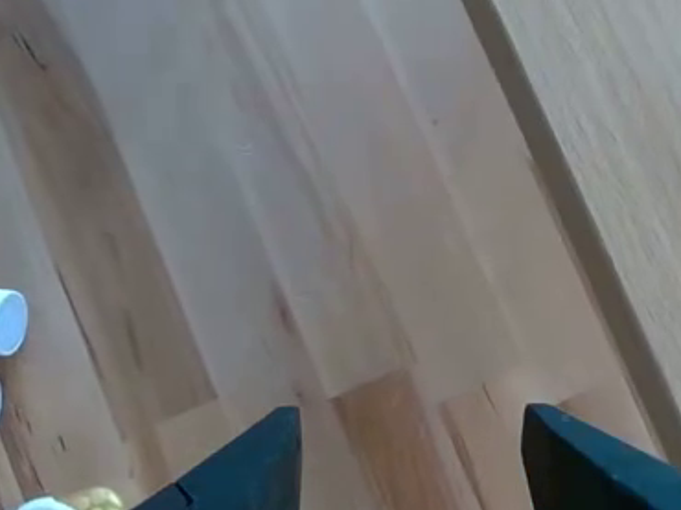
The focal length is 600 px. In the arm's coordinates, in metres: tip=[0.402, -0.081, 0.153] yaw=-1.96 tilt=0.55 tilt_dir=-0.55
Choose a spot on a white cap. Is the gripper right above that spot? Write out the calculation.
White cap: at (4, 317)
Where the gripper would land: (353, 431)
Error right in the image ≈ -0.142 m
Error up in the image ≈ 0.042 m
Image right, in the arm's axes = (cos(yaw), sin(yaw)) = (cos(-1.96), sin(-1.96)) = (-0.379, -0.925)
Image up, in the arm's axes = (-sin(yaw), cos(yaw)) = (0.925, -0.379)
Move = error right × image right + error up × image up = -0.142 × (-0.379, -0.925) + 0.042 × (0.925, -0.379) = (0.093, 0.115) m
Goal = tip + move = (0.402, -0.081) + (0.093, 0.115) = (0.495, 0.034) m
Length of the move = √(0.093² + 0.115²) = 0.148 m
Lined up (within 0.02 m)? 0.148 ≥ 0.02, so no
